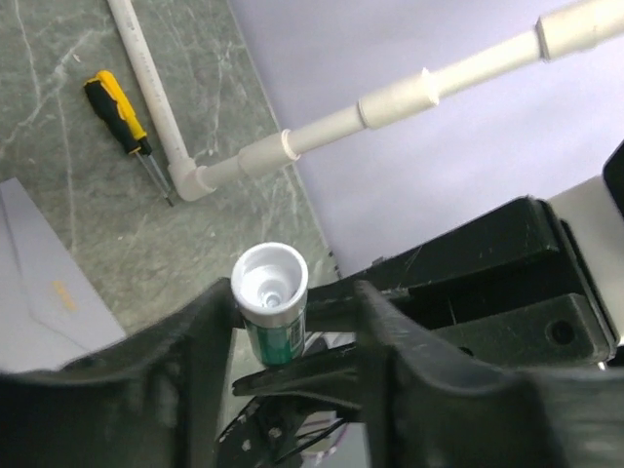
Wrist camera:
**What's the 3D distance the spot at [253, 206] to the spot at [256, 61], in cm? Number only.**
32

**How far away from the viewer does the spot at [253, 206] sit, in cm? Number only.**
65

**Which is nearer to the camera, would you say: the spot at [429, 329] or the spot at [318, 62]?**
spot at [429, 329]

**Is the distance from the camera to the spot at [256, 61] smaller than the distance from the camera to the spot at [226, 395]? Return a boolean.**
False

**How distant is the spot at [226, 395] from the spot at [429, 329], in cm? Number only.**
41

**So how far away from us is the spot at [47, 200] in this picture, in cm? Number only.**
39

**Is the spot at [425, 235] in excess of 40 centimeters from the lens? Return a boolean.**
True

**So how far is the spot at [318, 62] from the spot at [425, 235], in cm? Number only.**
36

